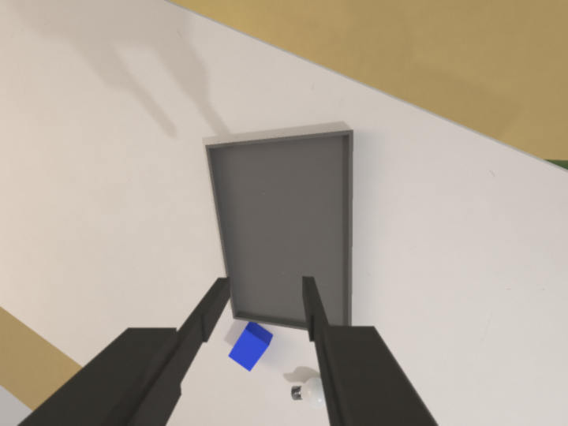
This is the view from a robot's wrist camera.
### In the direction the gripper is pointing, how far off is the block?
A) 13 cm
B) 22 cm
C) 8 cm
A)

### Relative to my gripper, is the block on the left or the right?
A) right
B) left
B)

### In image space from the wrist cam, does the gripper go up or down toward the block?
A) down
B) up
A)

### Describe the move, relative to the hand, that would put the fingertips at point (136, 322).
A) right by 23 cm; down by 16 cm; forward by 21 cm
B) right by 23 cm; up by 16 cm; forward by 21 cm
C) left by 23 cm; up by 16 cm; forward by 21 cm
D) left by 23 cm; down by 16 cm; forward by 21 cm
D)

